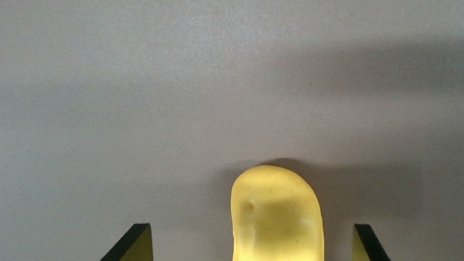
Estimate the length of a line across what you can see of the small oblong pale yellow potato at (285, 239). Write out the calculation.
Actual span ≈ 5.1 cm
Endpoints: (234, 241), (323, 239)
Span in pixels = √((323 - 234)² + (241 - 239)²) = 89 px
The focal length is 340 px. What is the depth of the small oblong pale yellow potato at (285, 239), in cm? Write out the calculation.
Depth = focal length · actual span / span in pixels = 340 · 5.1 / 89 = 19.5 cm
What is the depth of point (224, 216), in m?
0.237
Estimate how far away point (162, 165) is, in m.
0.239
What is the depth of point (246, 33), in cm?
21.2
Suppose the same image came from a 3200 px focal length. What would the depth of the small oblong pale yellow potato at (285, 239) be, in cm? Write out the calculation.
Depth = focal length · actual span / span in pixels = 3200 · 5.1 / 89 = 183.4 cm
